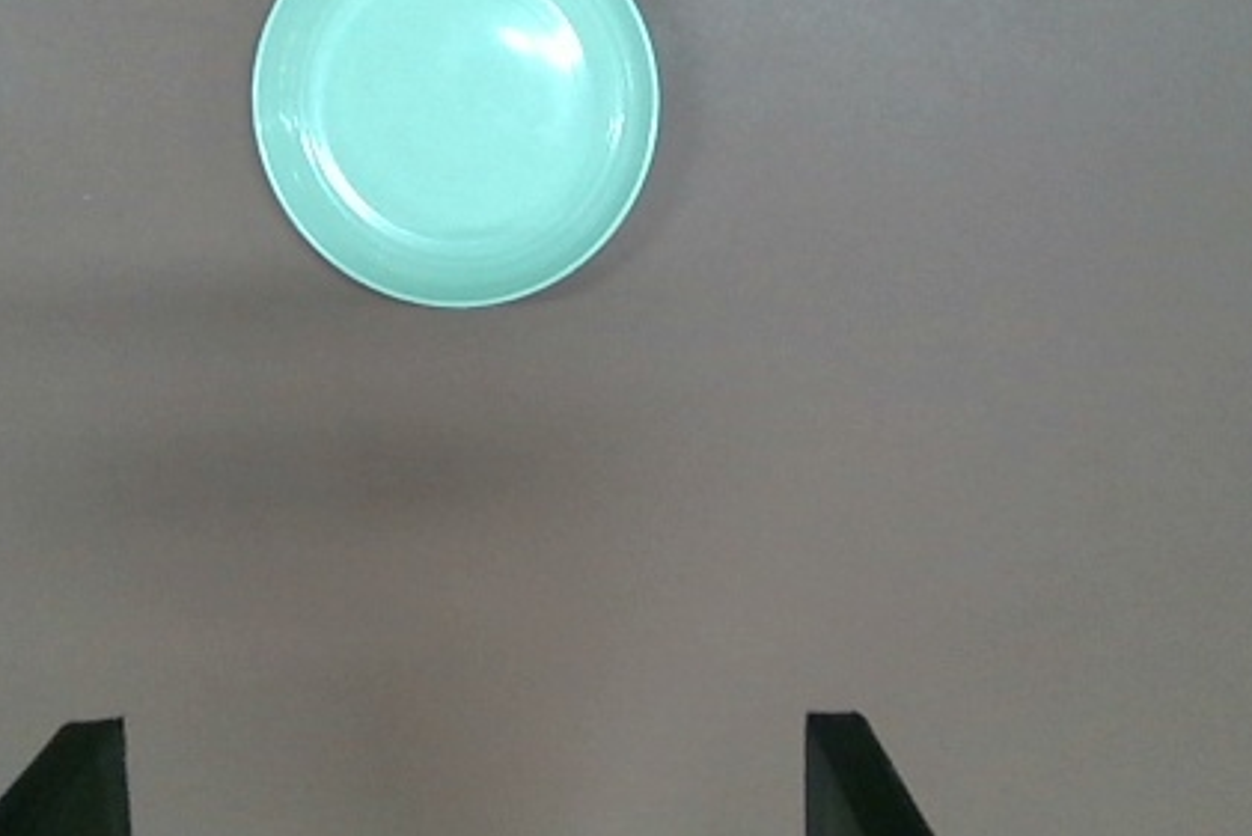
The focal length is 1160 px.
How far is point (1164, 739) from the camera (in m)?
0.626
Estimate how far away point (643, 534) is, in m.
0.619
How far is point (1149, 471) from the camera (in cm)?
59.9
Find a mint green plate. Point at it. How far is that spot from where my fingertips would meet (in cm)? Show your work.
Where the fingertips would meet: at (466, 736), depth ≈ 16.4 cm
Mint green plate: at (453, 87), depth ≈ 57.9 cm
Ahead = object depth - fingertip depth = 57.9 - 16.4 = 41.5 cm
Right of the fingertips ≈ -3.4 cm
Down from the fingertips ≈ -17.5 cm
Straight-line distance = √(ahead² + right² + down²) = √(41.5² + (-3.4)² + (-17.5)²) = 45.2 cm
